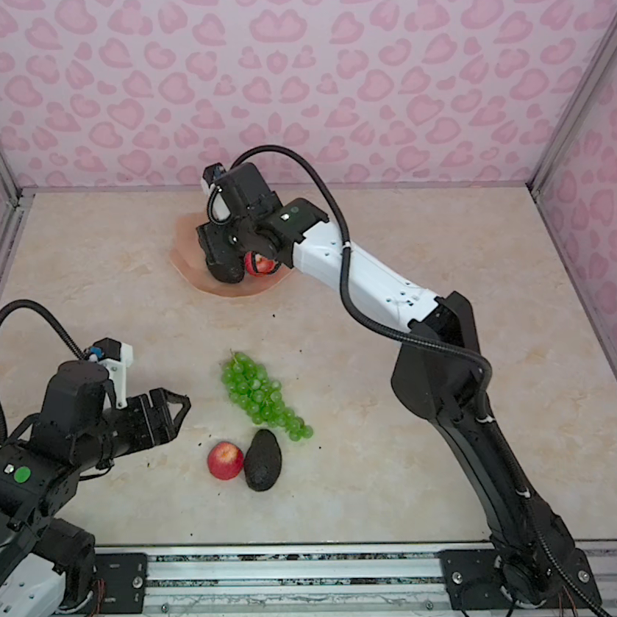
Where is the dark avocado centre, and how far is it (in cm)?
(262, 467), 80.0 cm
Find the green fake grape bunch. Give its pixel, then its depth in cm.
(245, 379), 90.7 cm
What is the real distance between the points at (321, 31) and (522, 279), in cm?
61.0
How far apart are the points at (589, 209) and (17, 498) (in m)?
1.120
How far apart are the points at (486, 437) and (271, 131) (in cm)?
73.0
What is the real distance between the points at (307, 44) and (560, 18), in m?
0.445
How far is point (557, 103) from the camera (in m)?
1.103
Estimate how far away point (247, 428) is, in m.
0.886
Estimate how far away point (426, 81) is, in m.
1.068
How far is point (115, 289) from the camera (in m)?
1.070
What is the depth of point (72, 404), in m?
0.572
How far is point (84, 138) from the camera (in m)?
1.164
